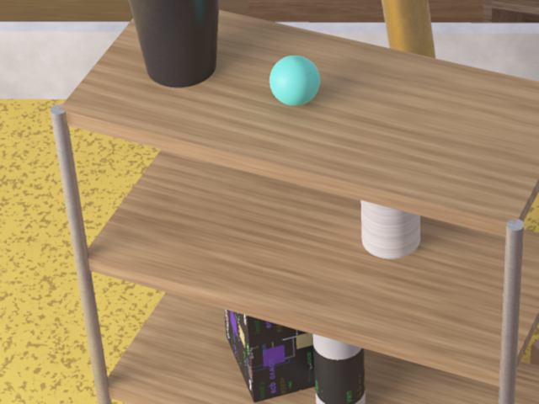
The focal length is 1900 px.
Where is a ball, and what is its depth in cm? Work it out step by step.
Position in the image: (295, 80)
Edge pixels: (294, 55), (294, 105)
Apparent span = 105 - 55 = 50 px
Real span: about 3.9 cm
Distance from the camera = focal length * real span / apparent span = 1900 * 3.9 / 50 = 148.2 cm
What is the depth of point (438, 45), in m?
2.26
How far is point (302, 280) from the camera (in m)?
1.60
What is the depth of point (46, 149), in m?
2.28
